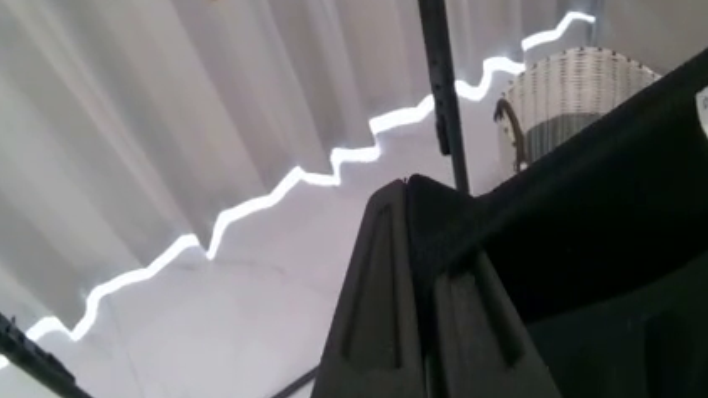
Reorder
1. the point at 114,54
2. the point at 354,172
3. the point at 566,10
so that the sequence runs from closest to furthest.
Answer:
the point at 114,54 < the point at 354,172 < the point at 566,10

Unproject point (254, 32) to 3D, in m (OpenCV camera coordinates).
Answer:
(-0.250, -0.419, 1.395)

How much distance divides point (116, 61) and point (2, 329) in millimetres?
765

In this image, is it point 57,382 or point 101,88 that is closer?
point 57,382

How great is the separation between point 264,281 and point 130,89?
1.914 ft

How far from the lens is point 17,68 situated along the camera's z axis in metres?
1.176

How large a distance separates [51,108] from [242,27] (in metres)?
0.483

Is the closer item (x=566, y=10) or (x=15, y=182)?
(x=15, y=182)

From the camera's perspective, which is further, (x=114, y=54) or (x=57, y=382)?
(x=114, y=54)

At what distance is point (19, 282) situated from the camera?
4.625 feet

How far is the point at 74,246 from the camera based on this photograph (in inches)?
57.29

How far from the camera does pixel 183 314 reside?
1432 millimetres

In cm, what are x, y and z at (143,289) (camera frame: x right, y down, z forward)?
(-58.8, 25.6, 152.8)

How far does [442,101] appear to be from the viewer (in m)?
0.918

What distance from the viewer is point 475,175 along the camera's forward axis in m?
1.572

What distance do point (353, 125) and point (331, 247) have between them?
16.74 inches

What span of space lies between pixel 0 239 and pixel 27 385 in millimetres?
379

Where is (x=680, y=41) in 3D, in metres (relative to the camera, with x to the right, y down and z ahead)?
(0.978, -0.472, 1.615)

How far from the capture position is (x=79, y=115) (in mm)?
1290

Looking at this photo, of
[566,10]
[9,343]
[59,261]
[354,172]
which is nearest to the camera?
[9,343]

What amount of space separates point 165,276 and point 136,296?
9.2cm

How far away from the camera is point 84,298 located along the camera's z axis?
153.2 centimetres

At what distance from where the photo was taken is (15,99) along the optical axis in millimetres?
1206
